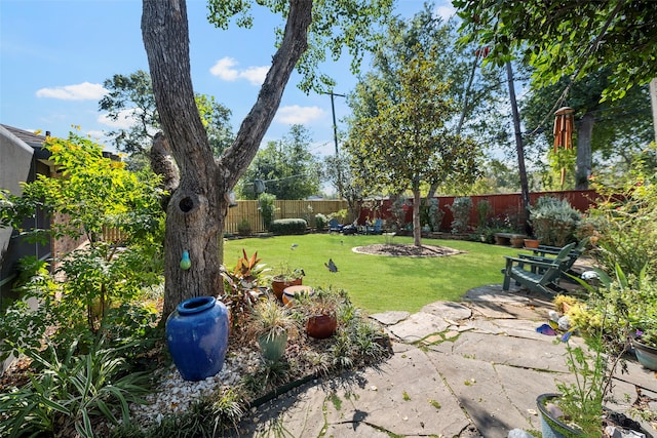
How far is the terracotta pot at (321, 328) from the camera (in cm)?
294.1
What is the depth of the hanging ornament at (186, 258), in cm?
266.8
